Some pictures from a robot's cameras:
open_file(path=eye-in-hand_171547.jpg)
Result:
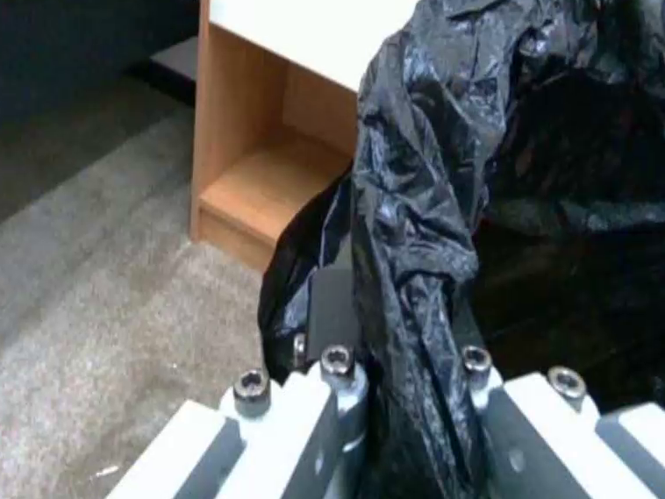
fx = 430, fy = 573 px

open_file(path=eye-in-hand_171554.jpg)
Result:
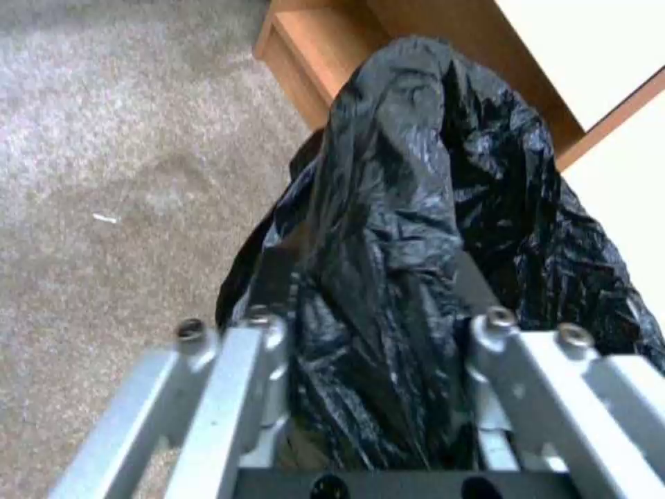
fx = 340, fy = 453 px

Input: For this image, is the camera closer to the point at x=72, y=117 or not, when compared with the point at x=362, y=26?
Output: yes
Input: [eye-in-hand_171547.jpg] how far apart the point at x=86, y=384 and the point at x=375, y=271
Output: 52.3 centimetres
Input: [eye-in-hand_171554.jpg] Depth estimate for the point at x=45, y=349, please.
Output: 26.4 centimetres
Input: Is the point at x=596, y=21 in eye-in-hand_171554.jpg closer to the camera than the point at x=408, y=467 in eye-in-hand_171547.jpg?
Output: no
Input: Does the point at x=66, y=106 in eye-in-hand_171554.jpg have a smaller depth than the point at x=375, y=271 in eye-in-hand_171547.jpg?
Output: no
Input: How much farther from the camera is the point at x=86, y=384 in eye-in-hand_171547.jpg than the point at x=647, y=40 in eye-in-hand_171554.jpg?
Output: 20.3 centimetres
